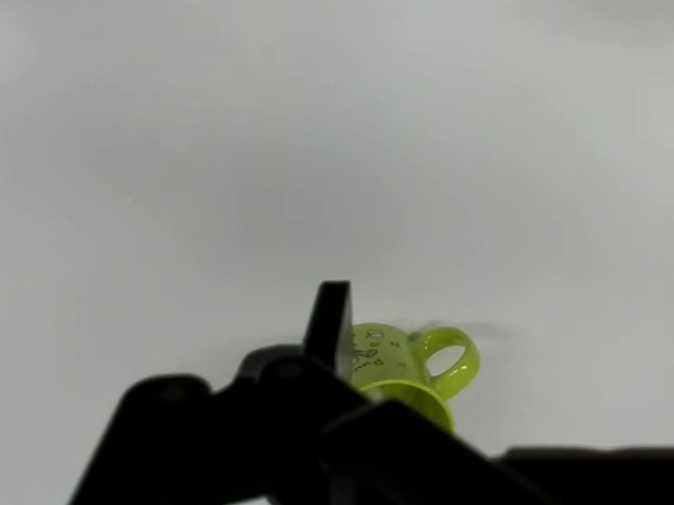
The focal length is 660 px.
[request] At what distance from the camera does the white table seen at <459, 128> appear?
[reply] About 45.8 centimetres
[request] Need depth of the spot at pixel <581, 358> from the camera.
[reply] About 52.0 centimetres
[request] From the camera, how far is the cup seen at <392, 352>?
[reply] About 44.4 centimetres
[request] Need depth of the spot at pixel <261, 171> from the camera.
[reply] About 45.5 centimetres
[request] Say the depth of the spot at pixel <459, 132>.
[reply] About 45.9 centimetres
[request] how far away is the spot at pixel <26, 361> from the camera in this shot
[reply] About 47.9 centimetres
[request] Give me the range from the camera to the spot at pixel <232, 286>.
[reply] About 47.7 centimetres
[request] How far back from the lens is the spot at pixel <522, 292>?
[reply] About 49.9 centimetres
